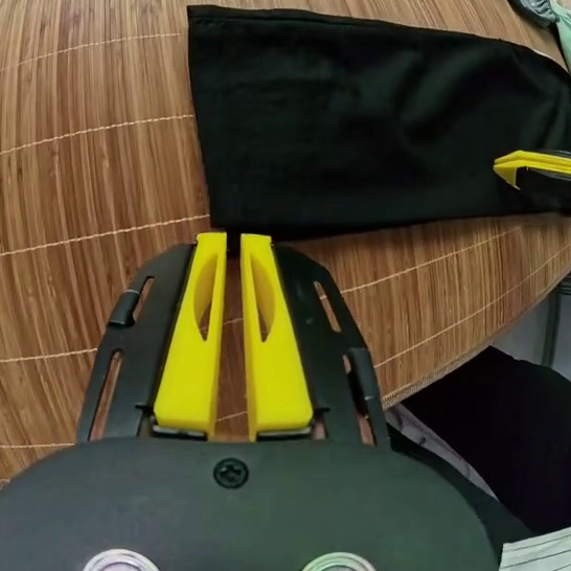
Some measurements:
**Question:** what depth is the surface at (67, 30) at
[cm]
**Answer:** It's about 9.4 cm away.

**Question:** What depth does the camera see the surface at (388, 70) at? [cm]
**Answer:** Its depth is about 17.0 cm.

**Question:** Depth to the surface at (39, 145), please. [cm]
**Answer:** Roughly 10.2 cm.

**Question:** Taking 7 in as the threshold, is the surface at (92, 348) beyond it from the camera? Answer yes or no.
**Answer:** no

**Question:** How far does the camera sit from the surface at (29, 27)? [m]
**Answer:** Depth: 0.082 m.

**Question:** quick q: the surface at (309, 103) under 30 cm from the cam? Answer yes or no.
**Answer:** yes

